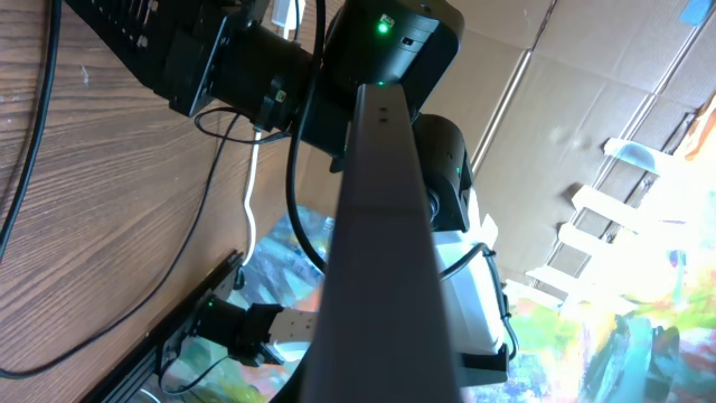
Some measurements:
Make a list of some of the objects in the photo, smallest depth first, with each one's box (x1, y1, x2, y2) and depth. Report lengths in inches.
- brown cardboard sheet: [535, 0, 696, 92]; 31.0 in
- brown cardboard sheet: [475, 56, 648, 272]; 34.9 in

